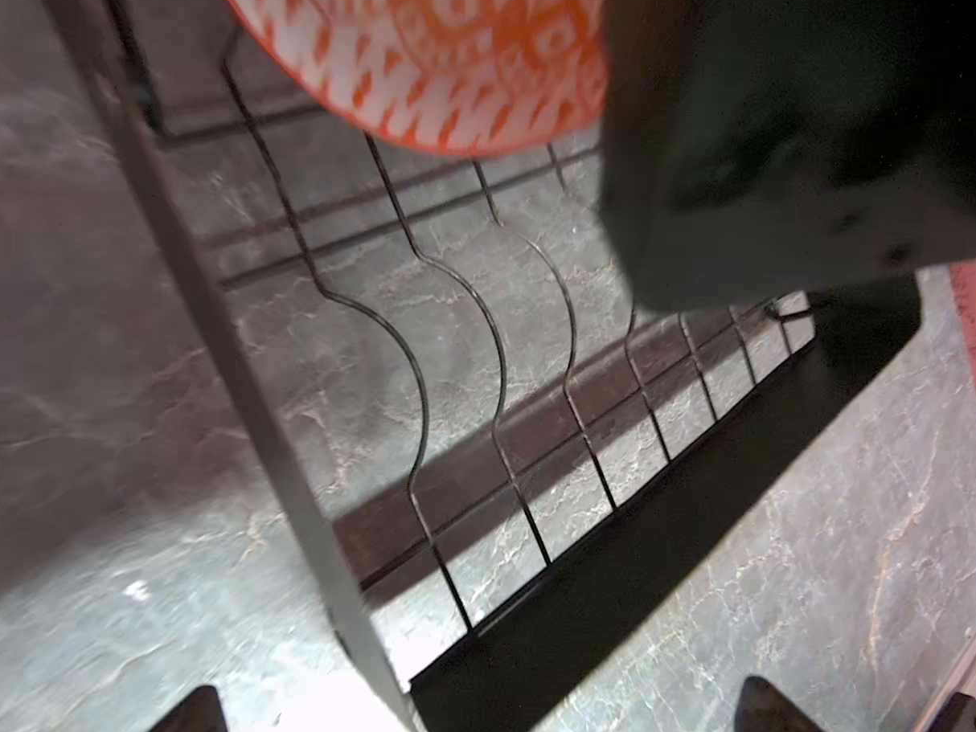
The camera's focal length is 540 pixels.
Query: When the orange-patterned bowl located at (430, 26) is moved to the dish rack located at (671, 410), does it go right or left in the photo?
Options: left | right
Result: right
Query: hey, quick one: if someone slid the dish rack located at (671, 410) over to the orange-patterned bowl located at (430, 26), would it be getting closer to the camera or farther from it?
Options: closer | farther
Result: closer
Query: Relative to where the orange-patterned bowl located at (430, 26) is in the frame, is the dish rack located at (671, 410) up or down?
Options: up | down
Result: down
